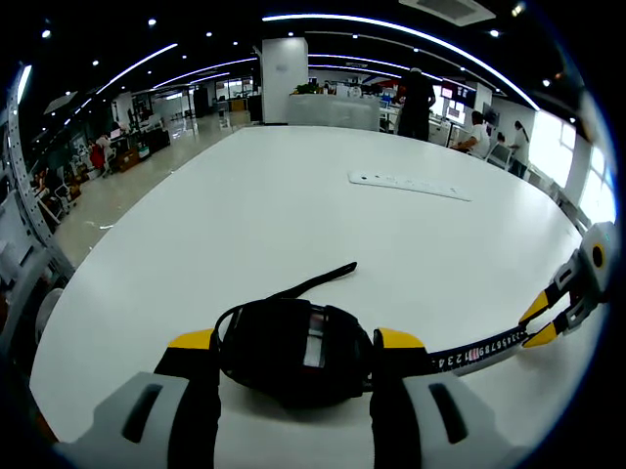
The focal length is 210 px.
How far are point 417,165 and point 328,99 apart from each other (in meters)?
0.67

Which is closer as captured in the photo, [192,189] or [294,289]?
[294,289]

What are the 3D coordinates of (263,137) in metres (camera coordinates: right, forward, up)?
(-0.159, 0.729, 0.400)

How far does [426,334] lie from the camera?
0.17 meters

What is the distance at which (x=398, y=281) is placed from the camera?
0.714ft

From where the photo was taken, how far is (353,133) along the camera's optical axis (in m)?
0.80

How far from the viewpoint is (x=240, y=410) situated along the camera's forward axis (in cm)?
11.8

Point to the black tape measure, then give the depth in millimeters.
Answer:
[294,350], 85 millimeters

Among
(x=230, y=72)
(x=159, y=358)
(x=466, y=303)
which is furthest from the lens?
(x=230, y=72)

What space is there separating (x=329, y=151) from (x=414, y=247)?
0.41m

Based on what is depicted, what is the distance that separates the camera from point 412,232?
0.938ft

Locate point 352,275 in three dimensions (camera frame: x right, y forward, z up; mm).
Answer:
(54, 228, -39)

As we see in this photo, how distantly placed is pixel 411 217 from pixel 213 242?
31.1 centimetres

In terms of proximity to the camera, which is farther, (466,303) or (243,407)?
(466,303)

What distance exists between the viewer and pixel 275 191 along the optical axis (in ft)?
1.23

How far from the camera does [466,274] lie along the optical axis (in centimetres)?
21.8

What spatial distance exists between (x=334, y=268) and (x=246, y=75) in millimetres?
6674

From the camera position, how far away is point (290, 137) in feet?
2.33
